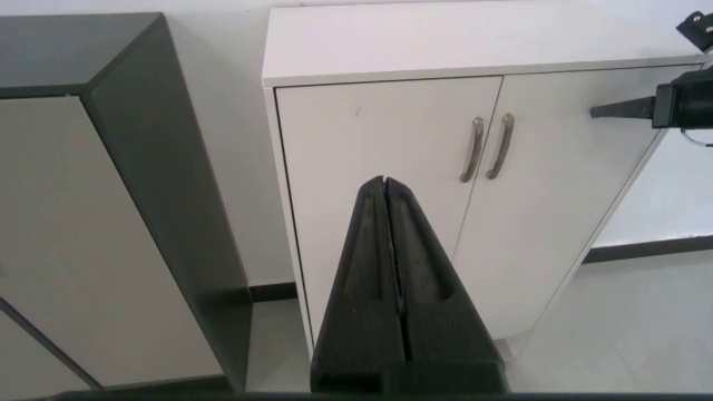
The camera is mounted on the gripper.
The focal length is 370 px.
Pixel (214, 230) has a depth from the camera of 77.0 cm.
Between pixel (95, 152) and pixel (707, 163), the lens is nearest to pixel (95, 152).
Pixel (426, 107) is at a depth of 42.3 cm.
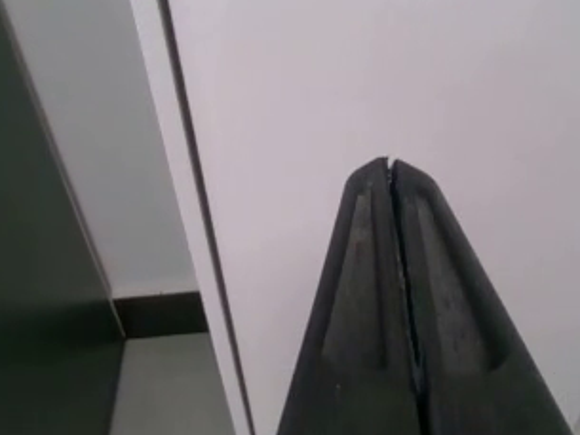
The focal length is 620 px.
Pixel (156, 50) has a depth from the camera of 24.2 cm.
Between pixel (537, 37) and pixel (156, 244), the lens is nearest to pixel (537, 37).
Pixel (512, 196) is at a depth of 31.7 cm.
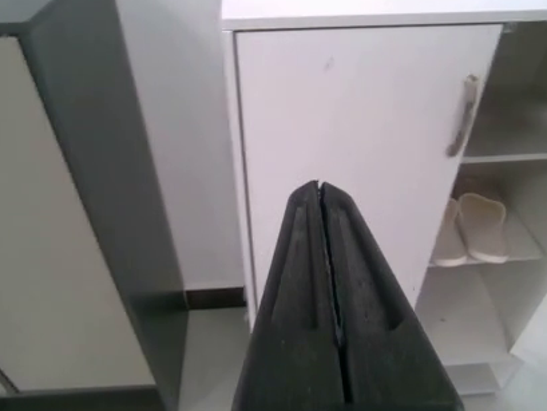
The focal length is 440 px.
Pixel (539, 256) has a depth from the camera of 75.9 cm.
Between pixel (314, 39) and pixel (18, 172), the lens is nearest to pixel (314, 39).
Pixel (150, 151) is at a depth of 82.1 cm.
